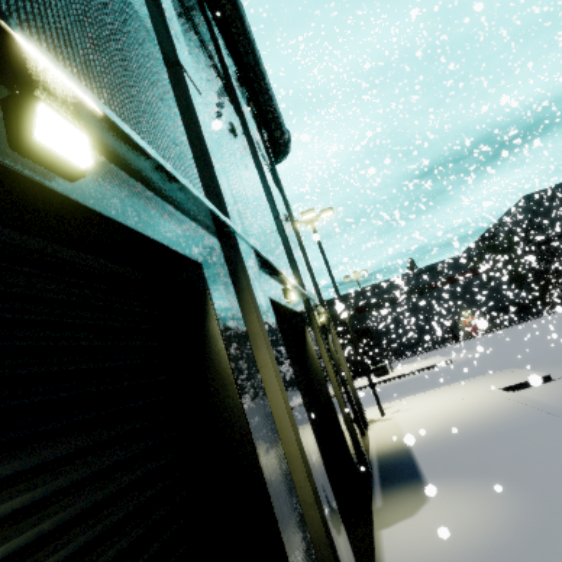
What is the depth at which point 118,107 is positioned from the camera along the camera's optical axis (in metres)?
3.56

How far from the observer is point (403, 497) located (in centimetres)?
1037

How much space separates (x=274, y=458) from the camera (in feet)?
15.1

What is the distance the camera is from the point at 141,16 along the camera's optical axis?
557 centimetres

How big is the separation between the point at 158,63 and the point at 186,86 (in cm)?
45

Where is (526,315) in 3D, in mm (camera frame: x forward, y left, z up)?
(66080, -32290, -4268)

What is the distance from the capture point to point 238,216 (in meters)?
6.18

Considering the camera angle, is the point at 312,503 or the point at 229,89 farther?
the point at 229,89

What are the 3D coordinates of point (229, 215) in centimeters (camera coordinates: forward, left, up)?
(558, 65, 82)

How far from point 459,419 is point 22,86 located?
16827 mm

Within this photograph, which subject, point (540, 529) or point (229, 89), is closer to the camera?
point (540, 529)

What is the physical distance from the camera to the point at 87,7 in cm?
364

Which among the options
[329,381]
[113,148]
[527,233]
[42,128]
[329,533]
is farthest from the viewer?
[527,233]

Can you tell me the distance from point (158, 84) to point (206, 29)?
11.0 meters

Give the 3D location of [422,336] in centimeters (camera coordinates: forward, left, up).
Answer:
(6806, -1931, -757)

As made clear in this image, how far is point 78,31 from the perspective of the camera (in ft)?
10.7

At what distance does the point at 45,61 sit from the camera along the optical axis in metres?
2.01

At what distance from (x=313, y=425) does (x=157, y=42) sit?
7631 mm

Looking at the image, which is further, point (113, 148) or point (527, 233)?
point (527, 233)

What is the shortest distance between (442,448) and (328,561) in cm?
947

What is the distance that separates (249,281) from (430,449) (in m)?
10.4

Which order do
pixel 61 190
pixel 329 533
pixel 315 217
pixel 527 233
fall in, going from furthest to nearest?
1. pixel 527 233
2. pixel 315 217
3. pixel 329 533
4. pixel 61 190

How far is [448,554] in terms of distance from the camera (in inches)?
290
